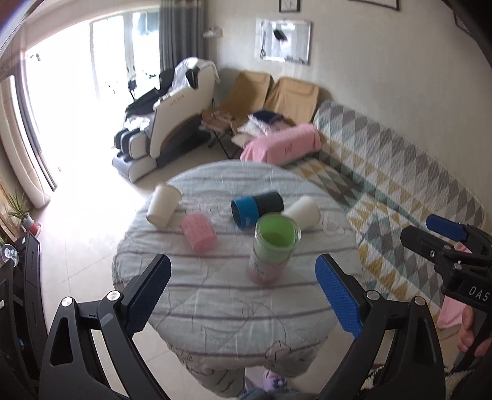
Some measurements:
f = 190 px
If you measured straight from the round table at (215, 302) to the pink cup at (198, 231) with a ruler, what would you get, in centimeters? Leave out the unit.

13.7

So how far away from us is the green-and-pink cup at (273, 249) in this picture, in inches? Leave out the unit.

9.7

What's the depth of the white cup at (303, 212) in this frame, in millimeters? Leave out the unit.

391

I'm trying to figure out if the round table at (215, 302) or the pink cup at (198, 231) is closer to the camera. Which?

round table

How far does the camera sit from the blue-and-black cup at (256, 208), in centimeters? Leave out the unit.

40.3

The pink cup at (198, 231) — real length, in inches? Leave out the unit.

3.3

